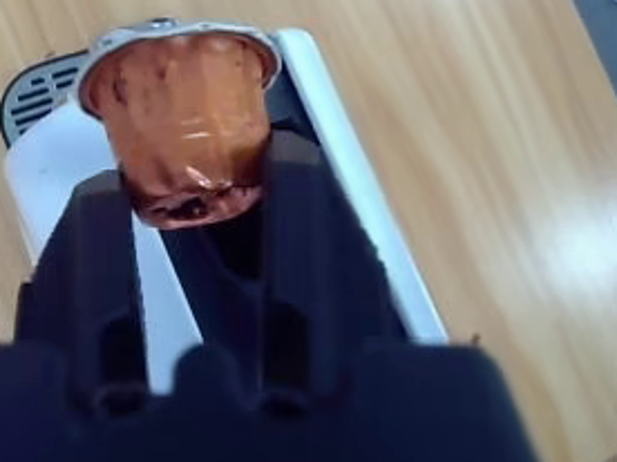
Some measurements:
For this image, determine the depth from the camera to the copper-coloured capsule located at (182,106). 10.6 cm
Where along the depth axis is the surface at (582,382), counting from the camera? 46.8 cm
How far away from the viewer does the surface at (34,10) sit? 35.7 cm
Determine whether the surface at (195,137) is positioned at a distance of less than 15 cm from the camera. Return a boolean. True
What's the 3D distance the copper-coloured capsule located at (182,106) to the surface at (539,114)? 42.4 cm
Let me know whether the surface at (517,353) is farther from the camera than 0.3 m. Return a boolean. True
